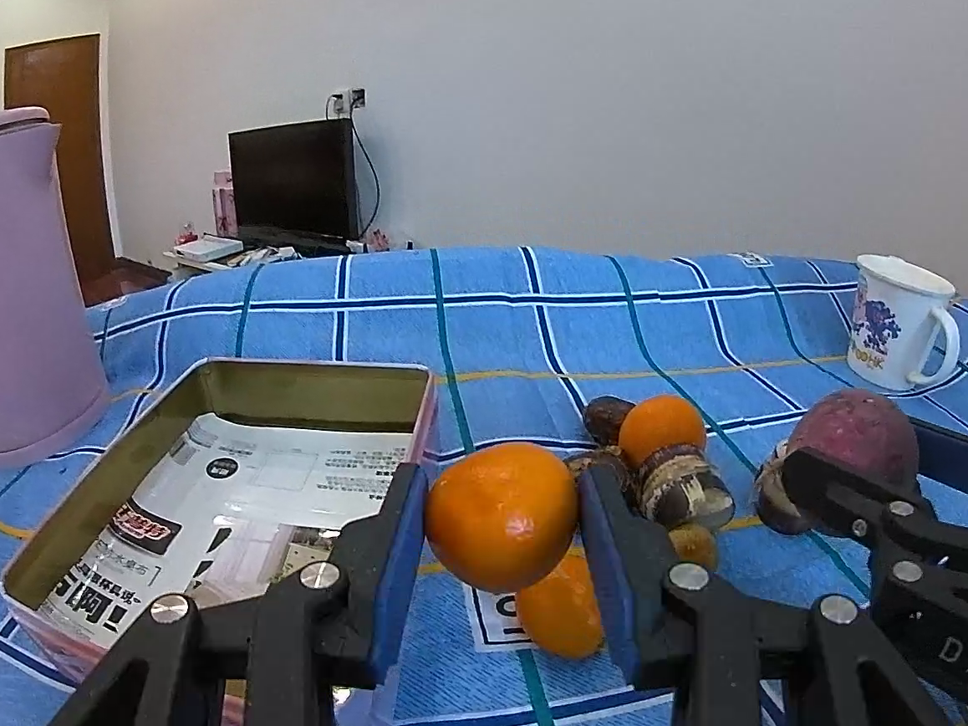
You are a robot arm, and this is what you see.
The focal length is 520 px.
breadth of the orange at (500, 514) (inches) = 1.4
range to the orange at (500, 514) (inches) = 4.0
